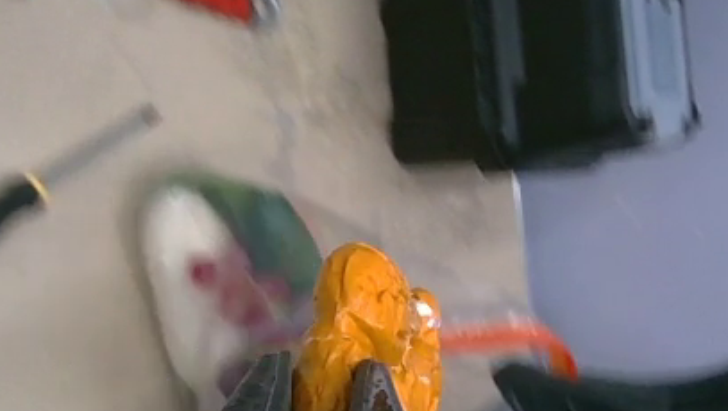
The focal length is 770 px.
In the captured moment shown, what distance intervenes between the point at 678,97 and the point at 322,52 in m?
0.29

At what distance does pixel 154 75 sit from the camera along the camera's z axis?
488 mm

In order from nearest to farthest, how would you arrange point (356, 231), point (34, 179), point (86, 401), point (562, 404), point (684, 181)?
point (562, 404)
point (34, 179)
point (86, 401)
point (356, 231)
point (684, 181)

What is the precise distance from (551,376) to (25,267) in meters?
0.28

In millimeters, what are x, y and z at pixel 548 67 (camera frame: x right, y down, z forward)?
(136, -102, 576)

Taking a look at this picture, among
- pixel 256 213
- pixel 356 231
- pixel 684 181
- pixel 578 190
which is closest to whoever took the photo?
pixel 256 213

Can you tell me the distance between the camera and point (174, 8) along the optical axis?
50.5cm

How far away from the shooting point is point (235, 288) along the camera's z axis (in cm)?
45.5

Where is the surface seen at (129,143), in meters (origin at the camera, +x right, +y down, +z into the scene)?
(-0.142, -0.037, 0.470)

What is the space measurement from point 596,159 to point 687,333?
25.5cm

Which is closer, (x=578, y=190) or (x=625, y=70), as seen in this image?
(x=625, y=70)

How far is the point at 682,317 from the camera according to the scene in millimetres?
802

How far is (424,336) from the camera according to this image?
0.17m

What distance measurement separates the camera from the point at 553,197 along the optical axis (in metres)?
0.89

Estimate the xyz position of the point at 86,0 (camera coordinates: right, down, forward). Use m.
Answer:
(-0.162, -0.119, 0.455)

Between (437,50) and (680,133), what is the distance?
0.21m

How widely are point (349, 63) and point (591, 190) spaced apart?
0.35 m

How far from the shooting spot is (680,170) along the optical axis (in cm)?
79.2

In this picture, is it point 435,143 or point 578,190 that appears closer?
point 435,143

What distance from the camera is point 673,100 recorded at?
0.62 m

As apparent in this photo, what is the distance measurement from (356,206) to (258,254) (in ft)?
0.60

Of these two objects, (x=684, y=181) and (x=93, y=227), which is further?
(x=684, y=181)

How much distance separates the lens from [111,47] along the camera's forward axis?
466mm
